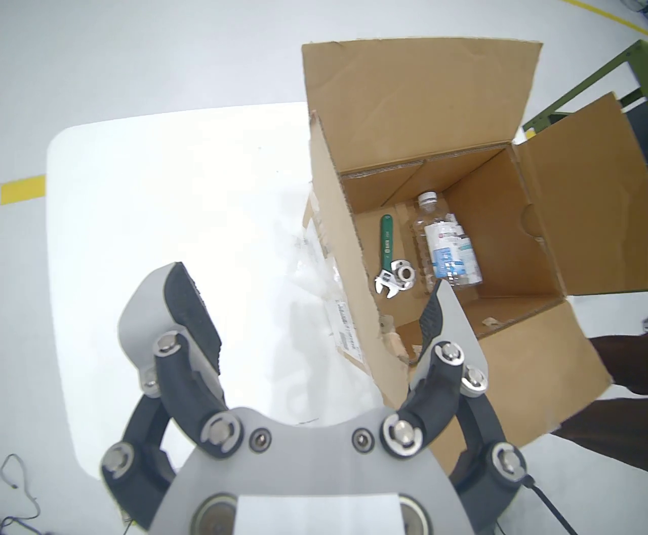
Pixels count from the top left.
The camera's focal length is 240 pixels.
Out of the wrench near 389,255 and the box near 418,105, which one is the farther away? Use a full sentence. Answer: Between the wrench near 389,255 and the box near 418,105, the one lying at greater depth is the wrench.
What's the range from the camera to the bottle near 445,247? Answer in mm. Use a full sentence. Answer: The bottle near 445,247 appears at a camera distance of 398 millimetres.
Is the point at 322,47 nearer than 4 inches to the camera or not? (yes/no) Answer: no
